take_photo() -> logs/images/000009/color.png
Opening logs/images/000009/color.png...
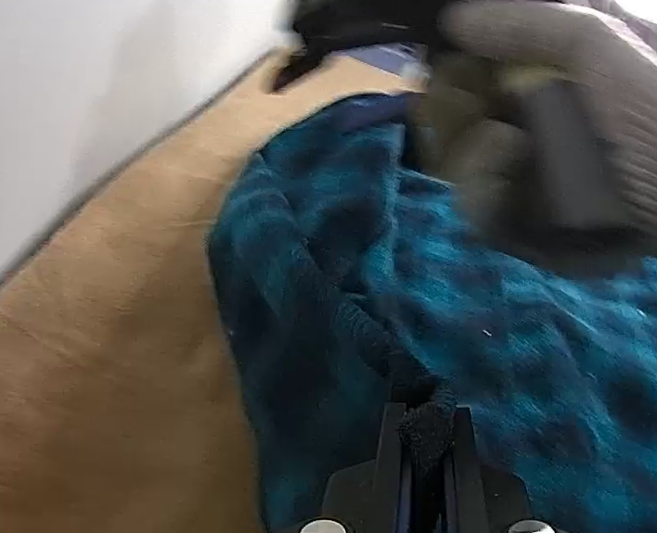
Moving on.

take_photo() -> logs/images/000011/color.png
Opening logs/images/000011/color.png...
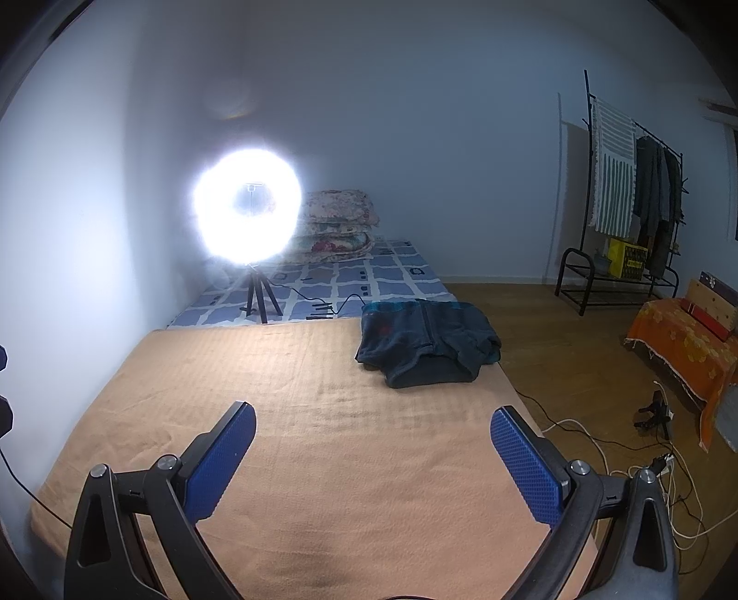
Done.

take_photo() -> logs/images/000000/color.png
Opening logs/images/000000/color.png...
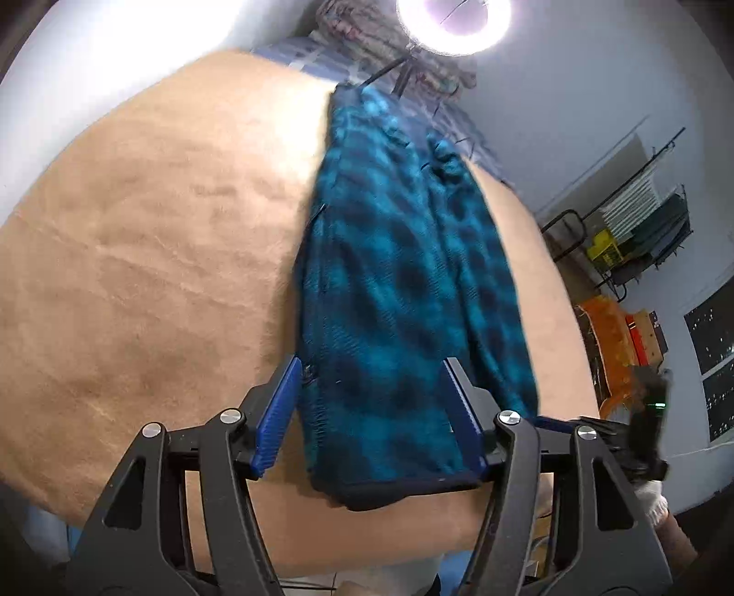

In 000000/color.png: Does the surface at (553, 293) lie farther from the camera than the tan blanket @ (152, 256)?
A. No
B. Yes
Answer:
B. Yes
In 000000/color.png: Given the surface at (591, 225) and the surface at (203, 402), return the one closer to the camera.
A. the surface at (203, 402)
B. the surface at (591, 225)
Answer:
A. the surface at (203, 402)
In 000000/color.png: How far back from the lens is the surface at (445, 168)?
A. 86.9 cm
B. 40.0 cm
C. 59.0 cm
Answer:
B. 40.0 cm
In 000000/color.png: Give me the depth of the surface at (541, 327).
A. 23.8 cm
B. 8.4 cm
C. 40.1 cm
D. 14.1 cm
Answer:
C. 40.1 cm
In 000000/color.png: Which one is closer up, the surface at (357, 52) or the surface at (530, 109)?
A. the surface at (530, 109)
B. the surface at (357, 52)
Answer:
B. the surface at (357, 52)
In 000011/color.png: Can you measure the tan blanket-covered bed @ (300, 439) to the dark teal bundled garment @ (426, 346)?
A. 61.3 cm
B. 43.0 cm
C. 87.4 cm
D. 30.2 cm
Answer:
D. 30.2 cm
